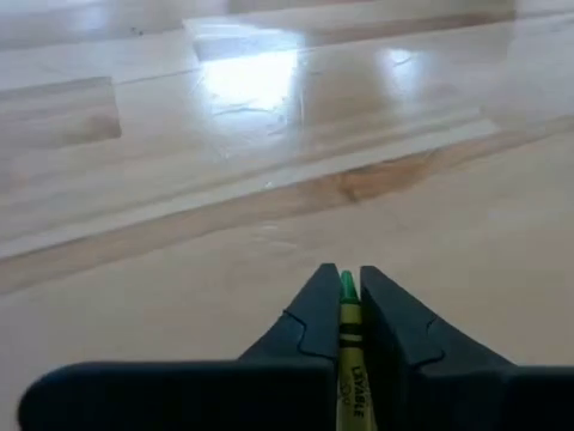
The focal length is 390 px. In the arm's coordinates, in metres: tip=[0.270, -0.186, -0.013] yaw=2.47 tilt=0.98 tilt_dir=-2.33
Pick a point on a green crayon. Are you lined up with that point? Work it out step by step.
Green crayon: pixel (349, 323)
Where the gripper would land, going straight down: (354, 286)
Offset right in the image ~ -0.004 m
Offset up in the image ~ -0.016 m
Image right, in the arm's axes = (cos(yaw), sin(yaw)) = (cos(2.47), sin(2.47)) = (-0.783, 0.622)
Image up, in the arm's axes = (-sin(yaw), cos(yaw)) = (-0.622, -0.783)
Move = offset right * image right + offset up * image up = -0.004 * (-0.783, 0.622) + (-0.016) * (-0.622, -0.783) = (0.013, 0.010) m
Goal = tip + move = (0.270, -0.186) + (0.013, 0.010) = (0.283, -0.176) m
Distance to move = sqrt(0.013**2 + 0.010**2) = 0.016 m
Lined up (within 0.02 m)? 0.016 < 0.02, so yes
